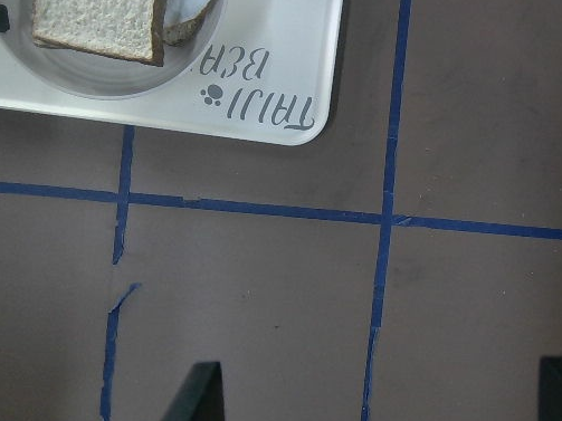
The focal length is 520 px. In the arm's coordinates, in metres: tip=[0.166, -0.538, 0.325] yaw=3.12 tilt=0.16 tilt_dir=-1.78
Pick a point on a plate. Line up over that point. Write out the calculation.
Plate: pixel (88, 76)
Spot straight below the gripper: (343, 259)
Gap right in the picture ≈ -0.227 m
Gap up in the picture ≈ 0.172 m
Picture right, in the arm's axes = (cos(yaw), sin(yaw)) = (cos(3.12), sin(3.12)) = (-1.000, 0.022)
Picture up, in the arm's axes = (-sin(yaw), cos(yaw)) = (-0.022, -1.000)
Move = gap right × picture right + gap up × picture up = -0.227 × (-1.000, 0.022) + 0.172 × (-0.022, -1.000) = (0.223, -0.177) m
New position = tip + move = (0.166, -0.538) + (0.223, -0.177) = (0.389, -0.715) m
Length of the move = √(0.223² + (-0.177)²) = 0.285 m
Lined up already (within 0.02 m)? 0.285 ≥ 0.02, so no
